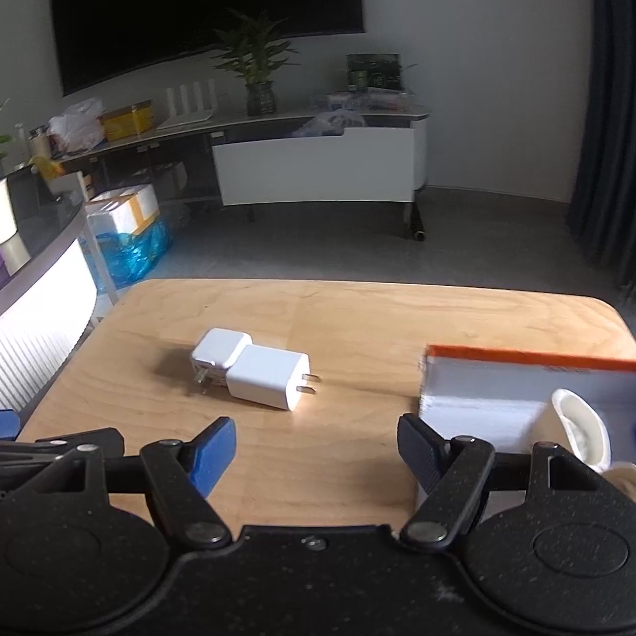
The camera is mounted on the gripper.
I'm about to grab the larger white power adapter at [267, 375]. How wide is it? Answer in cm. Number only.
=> 5.7
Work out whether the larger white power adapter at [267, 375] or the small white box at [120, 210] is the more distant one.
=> small white box
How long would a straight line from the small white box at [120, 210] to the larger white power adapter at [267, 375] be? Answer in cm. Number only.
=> 105.5
